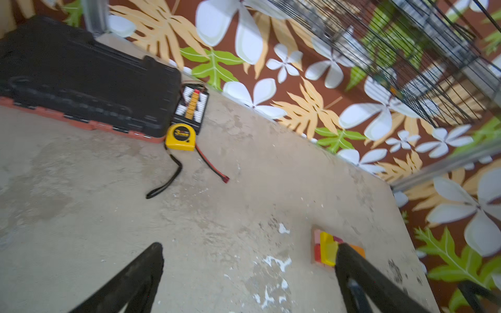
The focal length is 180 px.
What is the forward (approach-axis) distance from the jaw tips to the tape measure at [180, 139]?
11.2 inches

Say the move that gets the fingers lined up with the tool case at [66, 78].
left 11.8 inches, then up 2.5 inches

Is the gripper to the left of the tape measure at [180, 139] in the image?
no

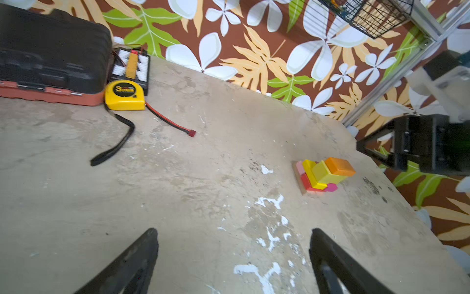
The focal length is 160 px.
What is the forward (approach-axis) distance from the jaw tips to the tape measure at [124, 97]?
8.9 inches

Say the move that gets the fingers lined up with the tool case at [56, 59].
left 9.5 inches, then up 3.3 inches

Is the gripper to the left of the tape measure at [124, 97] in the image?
no

